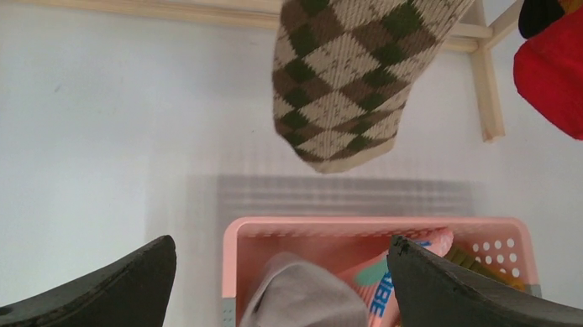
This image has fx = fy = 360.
From the camera's view, which side of the red sock near 575,67 should I push, left or right, to slide it toward the brown argyle sock near 358,46?
right
Someone told to hand over the right one of the brown argyle sock near 358,46 and the red sock near 575,67, as seen in this photo, gives the brown argyle sock near 358,46. Was that wrong?
yes
